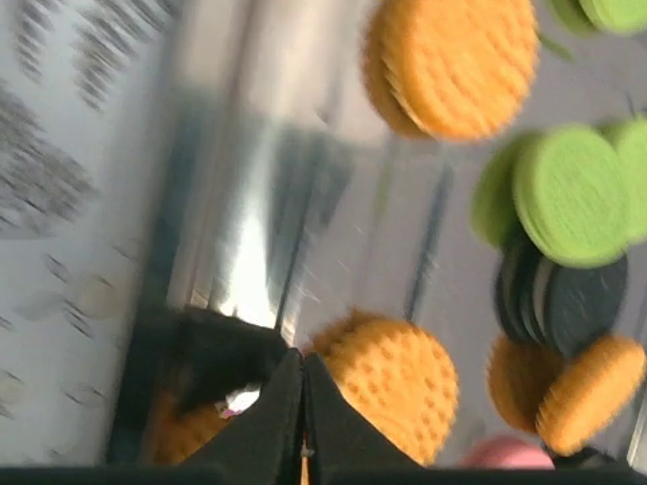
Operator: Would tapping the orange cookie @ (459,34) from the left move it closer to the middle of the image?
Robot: no
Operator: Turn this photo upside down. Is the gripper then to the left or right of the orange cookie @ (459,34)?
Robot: right
